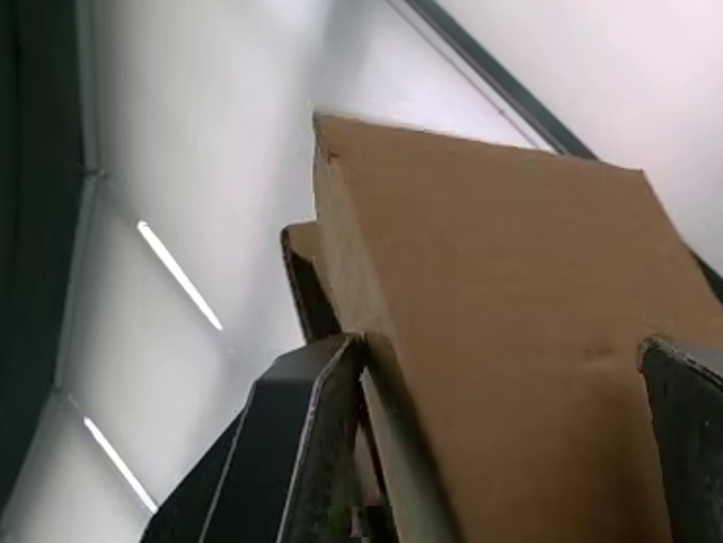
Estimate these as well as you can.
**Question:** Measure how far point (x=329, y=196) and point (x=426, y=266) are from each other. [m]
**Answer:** about 0.021m

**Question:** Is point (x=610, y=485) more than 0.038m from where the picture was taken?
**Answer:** yes

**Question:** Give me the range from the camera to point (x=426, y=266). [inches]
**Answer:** about 4.1in

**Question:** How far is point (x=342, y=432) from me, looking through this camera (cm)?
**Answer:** about 8.8cm

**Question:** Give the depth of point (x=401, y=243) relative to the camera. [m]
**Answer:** about 0.105m

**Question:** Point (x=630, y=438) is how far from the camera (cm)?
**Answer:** about 9.5cm

